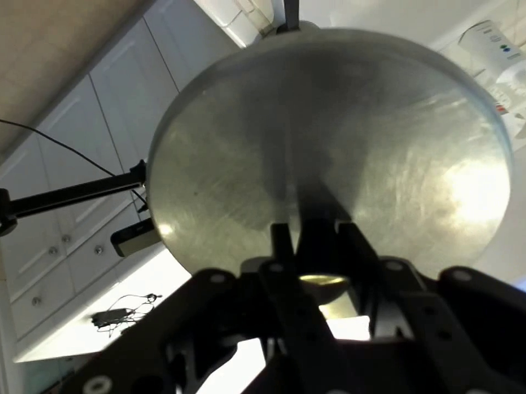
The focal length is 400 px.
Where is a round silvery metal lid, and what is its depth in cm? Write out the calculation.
Pixel: (335, 125)
Edges: (150, 148), (510, 154)
Apparent size = sqrt((510 - 150)^2 + (154 - 148)^2) = 360 px
Actual size: about 13.3 cm
Depth = focal length * actual size / apparent size = 400 * 13.3 / 360 = 14.8 cm
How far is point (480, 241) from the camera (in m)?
0.165
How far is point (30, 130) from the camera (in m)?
1.652
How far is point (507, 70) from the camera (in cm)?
86.3
